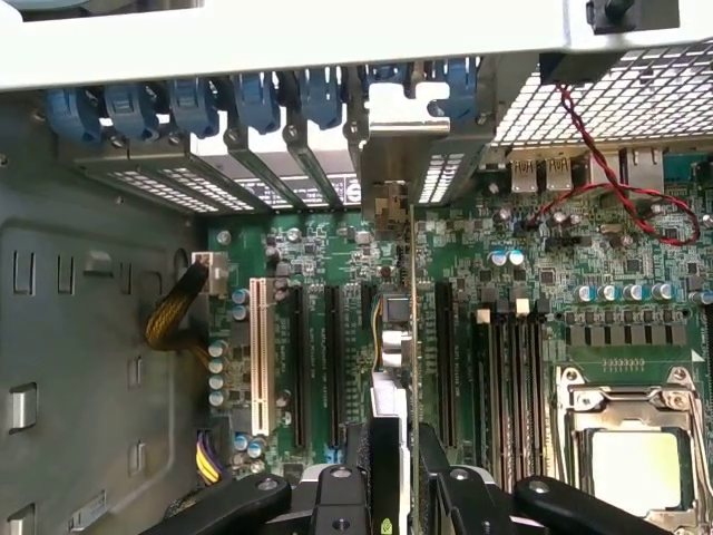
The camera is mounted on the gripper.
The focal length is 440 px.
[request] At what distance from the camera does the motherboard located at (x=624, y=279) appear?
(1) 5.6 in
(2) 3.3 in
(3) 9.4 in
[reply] (3) 9.4 in
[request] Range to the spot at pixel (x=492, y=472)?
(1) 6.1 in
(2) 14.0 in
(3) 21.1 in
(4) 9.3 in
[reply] (4) 9.3 in
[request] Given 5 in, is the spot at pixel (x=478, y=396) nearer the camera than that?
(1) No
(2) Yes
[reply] (1) No
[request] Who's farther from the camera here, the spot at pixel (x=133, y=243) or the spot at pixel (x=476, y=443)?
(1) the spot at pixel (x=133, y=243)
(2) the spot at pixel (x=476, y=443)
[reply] (2) the spot at pixel (x=476, y=443)
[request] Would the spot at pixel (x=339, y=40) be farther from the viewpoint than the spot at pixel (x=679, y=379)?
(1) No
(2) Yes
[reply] (1) No
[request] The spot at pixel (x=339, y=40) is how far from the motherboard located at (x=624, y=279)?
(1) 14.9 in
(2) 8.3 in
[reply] (2) 8.3 in
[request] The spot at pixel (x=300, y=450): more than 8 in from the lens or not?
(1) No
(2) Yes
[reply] (2) Yes
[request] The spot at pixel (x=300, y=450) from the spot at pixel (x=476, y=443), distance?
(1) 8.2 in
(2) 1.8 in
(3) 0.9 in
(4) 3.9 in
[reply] (4) 3.9 in
